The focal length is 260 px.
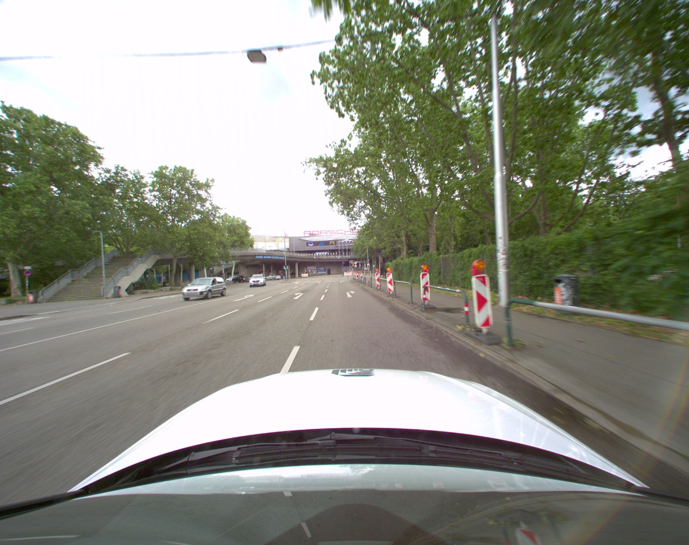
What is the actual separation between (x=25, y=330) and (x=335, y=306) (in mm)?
10625

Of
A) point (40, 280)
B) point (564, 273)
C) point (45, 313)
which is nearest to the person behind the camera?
point (564, 273)

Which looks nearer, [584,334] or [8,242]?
[584,334]

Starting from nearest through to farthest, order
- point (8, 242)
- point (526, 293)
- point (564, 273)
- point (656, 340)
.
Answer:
point (656, 340) < point (564, 273) < point (526, 293) < point (8, 242)

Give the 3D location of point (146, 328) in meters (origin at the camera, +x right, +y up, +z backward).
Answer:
(-6.08, -1.70, -7.71)

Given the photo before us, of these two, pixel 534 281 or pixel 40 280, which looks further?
pixel 40 280

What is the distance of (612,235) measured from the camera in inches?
247

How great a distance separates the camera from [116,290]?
77.1 ft

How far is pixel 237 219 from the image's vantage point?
254 ft

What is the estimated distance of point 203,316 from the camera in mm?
9720

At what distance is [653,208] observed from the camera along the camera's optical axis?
5.25 metres

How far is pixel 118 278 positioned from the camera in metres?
26.0

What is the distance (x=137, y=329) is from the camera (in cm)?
770

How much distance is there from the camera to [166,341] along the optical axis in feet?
20.3

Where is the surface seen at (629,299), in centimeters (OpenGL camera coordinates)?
(648, -65, -597)

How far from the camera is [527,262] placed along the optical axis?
9061 mm

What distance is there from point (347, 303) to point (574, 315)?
324 inches

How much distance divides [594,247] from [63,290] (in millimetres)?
37100

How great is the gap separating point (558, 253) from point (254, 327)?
31.6 feet

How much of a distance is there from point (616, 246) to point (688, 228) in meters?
1.22

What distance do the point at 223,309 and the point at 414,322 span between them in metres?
8.32

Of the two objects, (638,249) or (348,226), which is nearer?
(638,249)

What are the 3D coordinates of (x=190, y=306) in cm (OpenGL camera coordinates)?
(-827, -184, -1340)
